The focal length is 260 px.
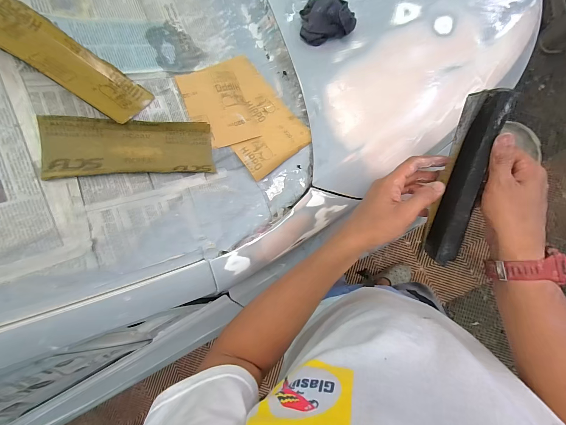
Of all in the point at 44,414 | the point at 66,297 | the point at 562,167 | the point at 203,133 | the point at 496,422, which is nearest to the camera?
the point at 496,422

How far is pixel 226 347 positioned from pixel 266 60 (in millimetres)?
525

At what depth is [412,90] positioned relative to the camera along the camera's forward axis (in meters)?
0.536

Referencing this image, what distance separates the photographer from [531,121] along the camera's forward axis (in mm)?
1303

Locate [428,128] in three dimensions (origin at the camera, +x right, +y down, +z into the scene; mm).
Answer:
(292, -167, 528)

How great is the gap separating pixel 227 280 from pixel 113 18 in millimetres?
479

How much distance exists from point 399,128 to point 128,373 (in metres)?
0.746

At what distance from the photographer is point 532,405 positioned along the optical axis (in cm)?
25.4

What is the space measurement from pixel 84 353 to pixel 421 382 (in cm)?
47.9

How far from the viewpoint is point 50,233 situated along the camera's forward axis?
1.127 feet

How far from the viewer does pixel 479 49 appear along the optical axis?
0.558 metres

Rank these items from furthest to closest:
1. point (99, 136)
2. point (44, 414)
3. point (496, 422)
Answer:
point (44, 414) → point (99, 136) → point (496, 422)

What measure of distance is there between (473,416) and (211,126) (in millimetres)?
501

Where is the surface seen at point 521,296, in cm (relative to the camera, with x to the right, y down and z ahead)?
(26.8, 9.5, 29.6)

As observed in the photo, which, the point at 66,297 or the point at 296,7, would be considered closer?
the point at 66,297

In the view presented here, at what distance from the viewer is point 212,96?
47.8 cm

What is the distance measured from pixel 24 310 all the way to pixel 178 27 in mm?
506

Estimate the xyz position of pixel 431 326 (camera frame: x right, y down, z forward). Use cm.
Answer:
(19.3, 14.8, 34.4)

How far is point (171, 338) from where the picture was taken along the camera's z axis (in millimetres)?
542

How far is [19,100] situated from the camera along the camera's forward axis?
0.361 m

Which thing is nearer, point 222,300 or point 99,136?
point 99,136

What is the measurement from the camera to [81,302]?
1.127 ft

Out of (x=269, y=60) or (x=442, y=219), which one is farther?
(x=269, y=60)
